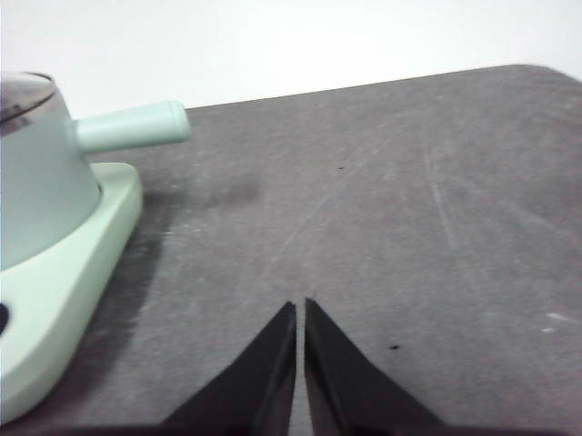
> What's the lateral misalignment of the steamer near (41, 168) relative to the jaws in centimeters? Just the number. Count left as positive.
16.9
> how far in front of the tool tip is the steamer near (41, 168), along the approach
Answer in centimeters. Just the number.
16.0
